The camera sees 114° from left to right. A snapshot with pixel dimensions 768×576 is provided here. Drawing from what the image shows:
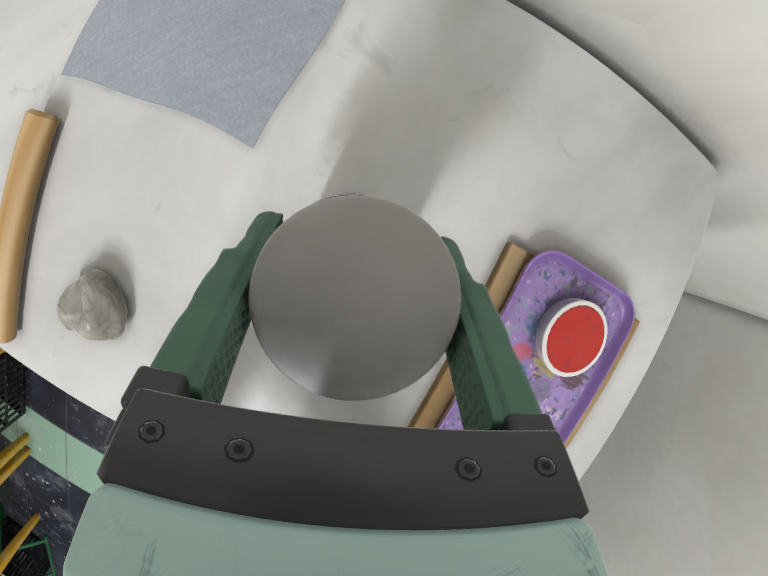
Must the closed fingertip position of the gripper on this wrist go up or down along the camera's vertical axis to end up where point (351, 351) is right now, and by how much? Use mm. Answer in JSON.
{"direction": "down", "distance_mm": 39}

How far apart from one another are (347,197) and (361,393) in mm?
57

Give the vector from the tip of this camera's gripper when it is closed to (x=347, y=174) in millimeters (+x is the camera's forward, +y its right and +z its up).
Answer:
(83, -12, 55)

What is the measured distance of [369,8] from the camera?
0.225 meters

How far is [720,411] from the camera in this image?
2.146 ft

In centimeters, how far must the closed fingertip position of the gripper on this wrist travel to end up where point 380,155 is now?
10.8

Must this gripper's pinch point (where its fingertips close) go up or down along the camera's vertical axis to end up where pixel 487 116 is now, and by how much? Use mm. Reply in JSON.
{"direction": "up", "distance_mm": 101}

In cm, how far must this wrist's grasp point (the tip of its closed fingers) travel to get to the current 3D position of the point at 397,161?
10.9

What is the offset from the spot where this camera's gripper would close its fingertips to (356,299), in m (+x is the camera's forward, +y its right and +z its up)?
(-0.060, 0.005, -0.024)

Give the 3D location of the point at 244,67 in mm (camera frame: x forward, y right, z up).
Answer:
(225, -96, 152)

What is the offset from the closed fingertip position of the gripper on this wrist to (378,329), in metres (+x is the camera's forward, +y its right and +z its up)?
(-0.058, 0.011, -0.032)

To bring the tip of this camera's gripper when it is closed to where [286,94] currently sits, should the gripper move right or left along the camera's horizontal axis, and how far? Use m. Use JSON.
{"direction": "left", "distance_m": 0.054}

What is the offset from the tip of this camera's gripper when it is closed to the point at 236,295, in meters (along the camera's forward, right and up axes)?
(-0.063, -0.029, -0.023)

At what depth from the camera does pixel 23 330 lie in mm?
244

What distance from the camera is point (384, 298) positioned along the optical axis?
107 millimetres

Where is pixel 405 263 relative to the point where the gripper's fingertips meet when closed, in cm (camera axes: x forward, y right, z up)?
(-6.1, 1.8, -1.4)

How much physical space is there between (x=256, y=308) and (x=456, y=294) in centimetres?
5.7

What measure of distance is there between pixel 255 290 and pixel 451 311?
5.6cm

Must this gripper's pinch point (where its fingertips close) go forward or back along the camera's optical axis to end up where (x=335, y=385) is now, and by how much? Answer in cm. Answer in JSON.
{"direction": "back", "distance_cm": 5.6}

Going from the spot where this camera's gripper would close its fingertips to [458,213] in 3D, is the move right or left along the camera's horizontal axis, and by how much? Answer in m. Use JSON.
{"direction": "right", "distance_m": 0.064}
